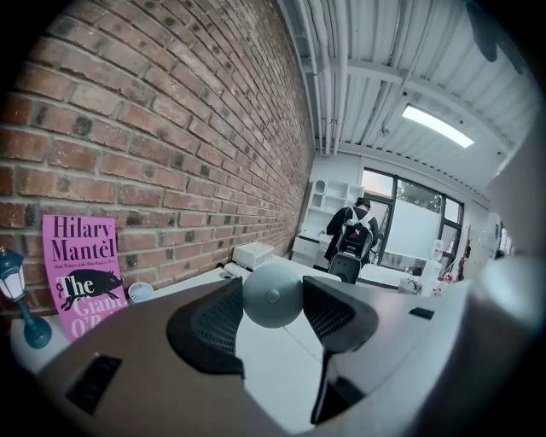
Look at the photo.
Does the tape measure case at <274, 294> appear closer to the camera than point <254, 325> in this picture? Answer yes or no.
yes
Point <269, 226> to point <200, 259>, how far? I need it in inches.
27.9
From point <322, 134>, how far is the tape measure case at <274, 294>? I need it in inches.
98.7
Camera-to-point <269, 226> range? I need it in inches.
44.1
Which sits closer to the camera, point <200, 259> or point <334, 186>, in this frame?
point <200, 259>
What distance separates point <221, 159> from the camera? I need it in inches.
17.8
